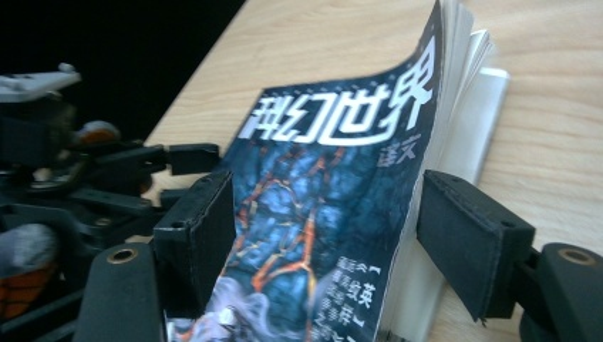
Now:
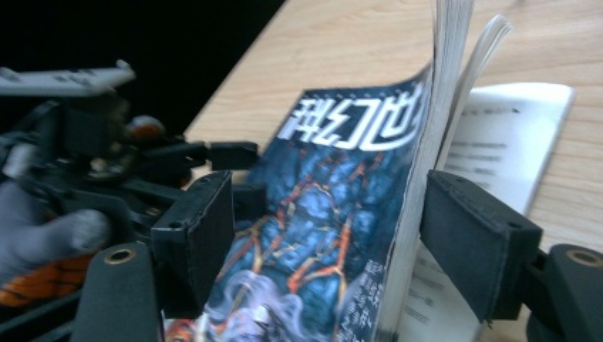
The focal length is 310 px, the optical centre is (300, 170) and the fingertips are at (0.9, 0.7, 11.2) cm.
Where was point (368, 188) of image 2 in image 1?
[331, 183]
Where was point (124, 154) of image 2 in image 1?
[73, 162]
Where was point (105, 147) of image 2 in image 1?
[51, 156]
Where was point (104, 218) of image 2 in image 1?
[49, 232]
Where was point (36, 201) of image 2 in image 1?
out of view
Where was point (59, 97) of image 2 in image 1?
out of view
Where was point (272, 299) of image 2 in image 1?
[237, 300]
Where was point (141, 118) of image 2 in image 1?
[93, 124]
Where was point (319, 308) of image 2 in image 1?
[287, 305]
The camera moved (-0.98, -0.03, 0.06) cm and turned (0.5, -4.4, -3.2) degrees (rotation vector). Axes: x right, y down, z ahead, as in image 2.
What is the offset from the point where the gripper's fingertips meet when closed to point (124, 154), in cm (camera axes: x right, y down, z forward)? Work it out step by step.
Match in image 1: (73, 162)
Lens distortion: small, but the shift is too small to rely on once the turn is undone
Depth by eye ≈ 20.6 cm
Right of the camera = (x - centre x) · depth / focal length = (124 - 300) · 20.6 / 310 = -11.7 cm
Down from the camera = (y - centre y) · depth / focal length = (154 - 170) · 20.6 / 310 = -1.1 cm
Offset = (right, down, depth) - fingertips = (-11.7, -1.1, 20.6) - (0.9, 0.7, 11.2) = (-12.6, -1.8, 9.4) cm
If I closed now, would that point be between the fingertips? no
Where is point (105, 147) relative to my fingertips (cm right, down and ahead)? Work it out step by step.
Match in image 1: (51, 156)
Lens distortion: small, but the shift is too small to rely on once the turn is undone
Depth by eye ≈ 18.4 cm
Right of the camera = (x - centre x) · depth / focal length = (105 - 300) · 18.4 / 310 = -11.6 cm
Down from the camera = (y - centre y) · depth / focal length = (147 - 170) · 18.4 / 310 = -1.4 cm
Offset = (right, down, depth) - fingertips = (-11.6, -1.4, 18.4) - (0.9, 0.7, 11.2) = (-12.5, -2.1, 7.2) cm
If I closed now, would that point be between the fingertips? no
